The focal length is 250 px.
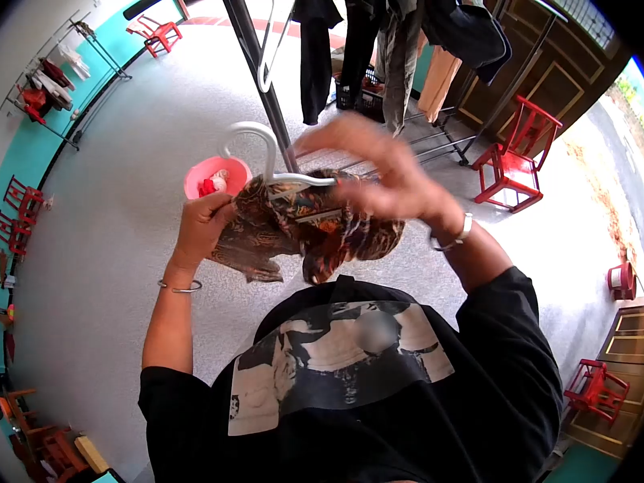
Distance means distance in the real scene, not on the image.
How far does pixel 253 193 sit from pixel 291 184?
55 millimetres

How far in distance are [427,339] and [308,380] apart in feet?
0.401

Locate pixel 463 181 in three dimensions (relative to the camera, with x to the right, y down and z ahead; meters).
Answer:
(0.995, -0.430, 1.496)

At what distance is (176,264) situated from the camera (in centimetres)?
28.9

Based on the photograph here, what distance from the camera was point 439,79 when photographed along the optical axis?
73.0 cm

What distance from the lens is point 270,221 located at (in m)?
0.338

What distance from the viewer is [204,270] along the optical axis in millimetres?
1446

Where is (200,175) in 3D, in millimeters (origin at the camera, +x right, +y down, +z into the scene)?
(-660, -370, 1205)

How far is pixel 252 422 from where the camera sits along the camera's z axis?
7.03 inches

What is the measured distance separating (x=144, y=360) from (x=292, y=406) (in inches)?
10.15

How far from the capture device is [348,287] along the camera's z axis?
15.36 inches

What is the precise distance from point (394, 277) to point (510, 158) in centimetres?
107.8

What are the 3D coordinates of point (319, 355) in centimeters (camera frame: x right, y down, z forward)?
(-0.1, 11.7, 23.5)

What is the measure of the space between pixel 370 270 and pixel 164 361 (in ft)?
4.102

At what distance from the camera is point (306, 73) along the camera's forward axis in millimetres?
570

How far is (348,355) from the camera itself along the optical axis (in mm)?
225

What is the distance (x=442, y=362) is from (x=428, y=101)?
1.045 meters

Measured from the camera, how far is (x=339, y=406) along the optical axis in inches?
6.83
